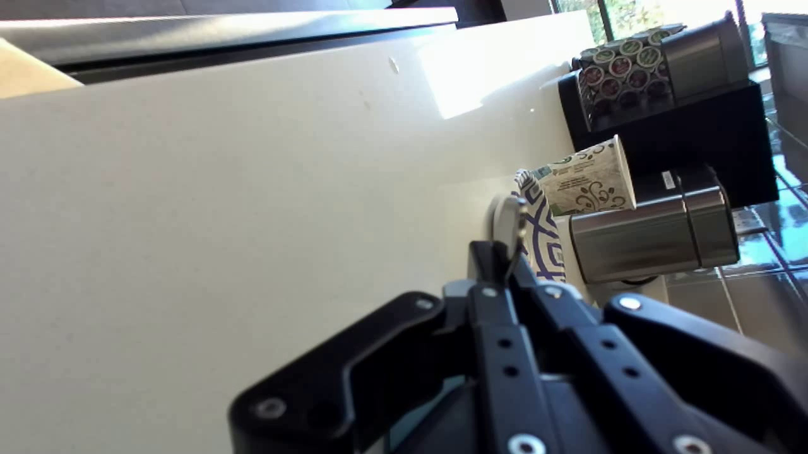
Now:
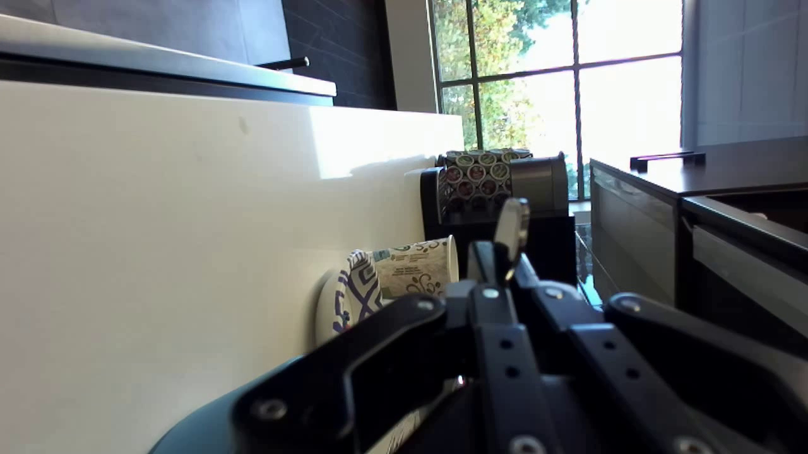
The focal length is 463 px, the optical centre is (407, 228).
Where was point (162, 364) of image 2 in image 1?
[385, 296]
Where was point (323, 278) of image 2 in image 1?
[492, 204]
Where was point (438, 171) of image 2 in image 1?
[577, 75]
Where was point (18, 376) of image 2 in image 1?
[293, 312]
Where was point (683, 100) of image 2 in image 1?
out of view
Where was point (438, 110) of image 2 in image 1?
[553, 10]
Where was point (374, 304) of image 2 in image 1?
[546, 223]
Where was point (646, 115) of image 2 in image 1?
out of view
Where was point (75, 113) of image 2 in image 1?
[271, 83]
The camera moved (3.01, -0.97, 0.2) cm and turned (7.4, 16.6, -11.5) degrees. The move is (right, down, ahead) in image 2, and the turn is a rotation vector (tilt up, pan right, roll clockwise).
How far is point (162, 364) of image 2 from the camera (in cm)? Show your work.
Same point in image 1: (385, 296)
Lens distortion: small
With the camera's turn undone = (385, 296) rotated by (-7.4, -16.6, 11.5) degrees = (222, 344)
Disparity in x = 222 - 162 = 60 px
Pixels from centre = 222 - 407 = -185 px
Depth = (focal length × move right - pixels from centre × move ahead) / disparity = (463 × 3.01 - (-185) × 0.2) / 60 = (1393.63 - (-37)) / 60 = 1430.63 / 60 = 23.8 cm
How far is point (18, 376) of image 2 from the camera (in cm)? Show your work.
Same point in image 1: (293, 312)
Lens distortion: small
With the camera's turn undone = (293, 312) rotated by (-7.4, -16.6, 11.5) degrees = (104, 348)
Disparity in x = 104 - 18 = 86 px
Pixels from centre = 104 - 407 = -303 px
Depth = (focal length × move right - pixels from centre × move ahead) / disparity = (463 × 3.01 - (-303) × 0.2) / 86 = (1393.63 - (-60.6)) / 86 = 1454.23 / 86 = 16.9 cm
